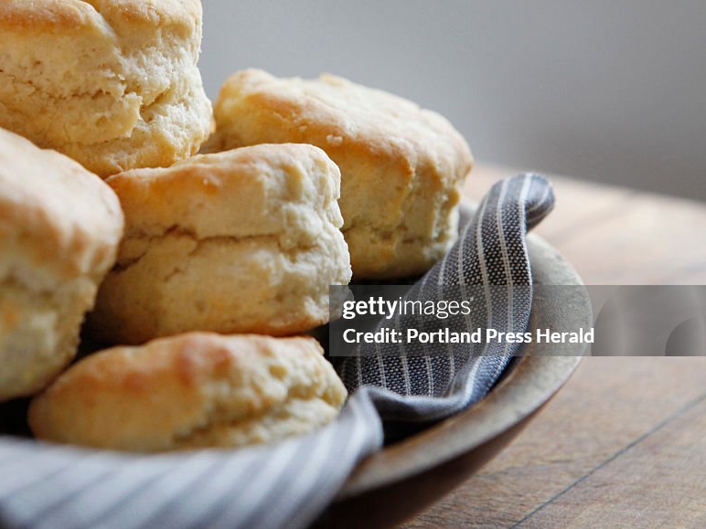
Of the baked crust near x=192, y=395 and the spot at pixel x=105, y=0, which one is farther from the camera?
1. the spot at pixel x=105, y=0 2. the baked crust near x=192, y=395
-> 1
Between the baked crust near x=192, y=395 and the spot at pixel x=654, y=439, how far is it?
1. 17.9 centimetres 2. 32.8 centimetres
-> 1
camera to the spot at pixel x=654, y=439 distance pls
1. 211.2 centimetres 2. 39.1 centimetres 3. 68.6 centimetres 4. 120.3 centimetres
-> 2
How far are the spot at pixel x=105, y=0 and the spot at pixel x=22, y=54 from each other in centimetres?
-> 2.3 centimetres.
